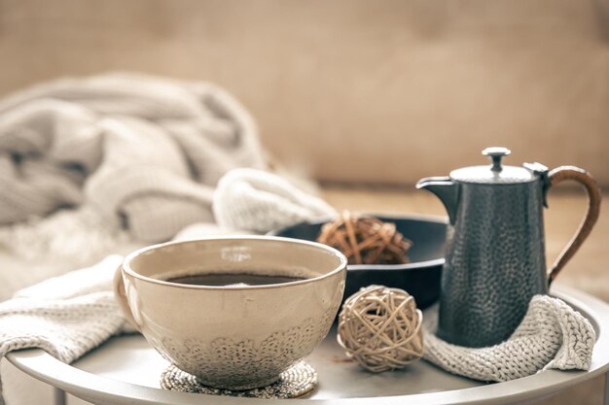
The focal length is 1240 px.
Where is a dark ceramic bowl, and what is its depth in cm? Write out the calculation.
Pixel: (393, 273)
Endpoints: (268, 234), (442, 265)
Span in pixels = sqrt((442 - 268)^2 + (265 - 234)^2) = 177 px
Physical span: about 13.7 cm
Distance from the camera = focal length * physical span / span in pixels = 1240 * 13.7 / 177 = 96.0 cm
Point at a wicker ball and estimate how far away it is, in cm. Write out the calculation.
Pixel: (366, 240)
Endpoints: (321, 228), (407, 251)
Span in pixels = sqrt((407 - 321)^2 + (251 - 228)^2) = 89 px
Physical span: about 7.2 cm
Distance from the camera = focal length * physical span / span in pixels = 1240 * 7.2 / 89 = 100.3 cm
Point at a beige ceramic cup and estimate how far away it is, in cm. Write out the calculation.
Pixel: (237, 312)
Endpoints: (121, 306), (339, 304)
Span in pixels = sqrt((339 - 121)^2 + (306 - 304)^2) = 218 px
Physical span: about 14.0 cm
Distance from the camera = focal length * physical span / span in pixels = 1240 * 14.0 / 218 = 79.6 cm
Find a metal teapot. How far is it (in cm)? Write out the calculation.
Pixel: (498, 245)
Endpoints: (465, 344), (527, 163)
Span in pixels = sqrt((527 - 465)^2 + (344 - 163)^2) = 191 px
Physical span: about 13.8 cm
Distance from the camera = focal length * physical span / span in pixels = 1240 * 13.8 / 191 = 89.6 cm
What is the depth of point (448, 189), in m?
0.909
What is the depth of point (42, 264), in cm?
129.8
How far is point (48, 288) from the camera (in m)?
0.954
